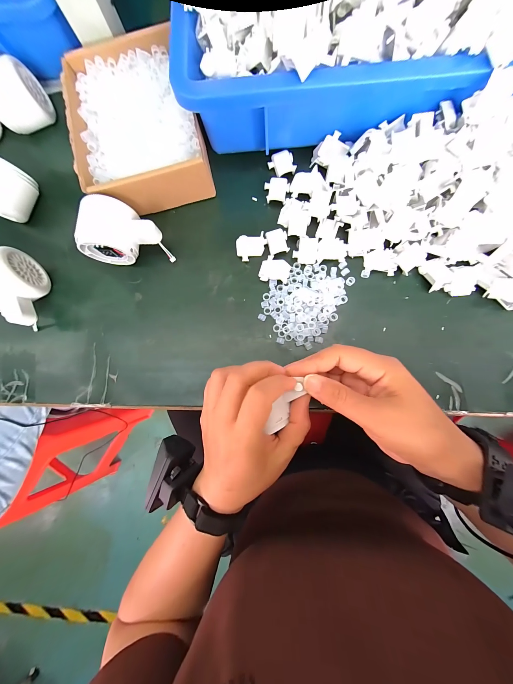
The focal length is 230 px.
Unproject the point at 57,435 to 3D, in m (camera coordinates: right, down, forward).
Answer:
(-0.546, 0.256, 0.635)

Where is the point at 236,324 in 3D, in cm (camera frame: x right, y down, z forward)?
(-2.3, -2.1, 26.9)

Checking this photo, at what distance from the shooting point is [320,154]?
0.858 ft

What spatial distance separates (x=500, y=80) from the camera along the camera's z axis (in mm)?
185

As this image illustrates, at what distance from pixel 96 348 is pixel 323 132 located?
36.2 centimetres

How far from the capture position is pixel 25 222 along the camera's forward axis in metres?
0.299

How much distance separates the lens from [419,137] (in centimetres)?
22.1

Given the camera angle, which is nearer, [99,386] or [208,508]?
[208,508]

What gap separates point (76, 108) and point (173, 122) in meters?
0.109

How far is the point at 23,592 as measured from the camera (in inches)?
39.61

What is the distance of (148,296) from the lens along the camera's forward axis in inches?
10.99

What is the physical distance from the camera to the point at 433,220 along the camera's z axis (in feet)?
0.753

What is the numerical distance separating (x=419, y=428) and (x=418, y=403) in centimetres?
1.8

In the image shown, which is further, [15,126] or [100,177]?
[15,126]

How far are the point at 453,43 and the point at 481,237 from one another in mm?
160

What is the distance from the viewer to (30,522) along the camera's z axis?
1052 millimetres

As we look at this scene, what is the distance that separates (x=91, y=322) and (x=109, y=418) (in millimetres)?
679

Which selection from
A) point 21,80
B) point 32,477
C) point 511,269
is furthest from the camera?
point 32,477

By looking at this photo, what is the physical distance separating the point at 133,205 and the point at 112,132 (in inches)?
3.42

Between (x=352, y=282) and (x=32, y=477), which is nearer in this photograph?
(x=352, y=282)

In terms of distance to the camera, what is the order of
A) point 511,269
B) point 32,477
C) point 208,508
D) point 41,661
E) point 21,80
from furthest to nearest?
point 41,661 > point 32,477 > point 21,80 > point 511,269 > point 208,508

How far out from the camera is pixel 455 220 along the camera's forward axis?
0.734 ft

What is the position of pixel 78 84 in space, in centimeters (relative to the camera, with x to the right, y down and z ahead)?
(-20.0, -28.9, 26.0)
